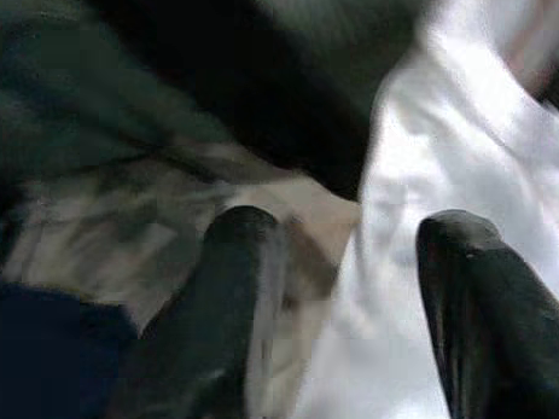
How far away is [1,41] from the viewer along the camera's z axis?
0.963 meters

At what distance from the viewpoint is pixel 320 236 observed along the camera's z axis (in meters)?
0.949

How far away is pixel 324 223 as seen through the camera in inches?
37.61

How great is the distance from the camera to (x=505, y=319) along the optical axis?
0.195 feet

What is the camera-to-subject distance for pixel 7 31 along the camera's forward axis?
0.939 m

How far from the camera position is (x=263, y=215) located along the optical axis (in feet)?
0.314

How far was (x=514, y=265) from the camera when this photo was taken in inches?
2.68
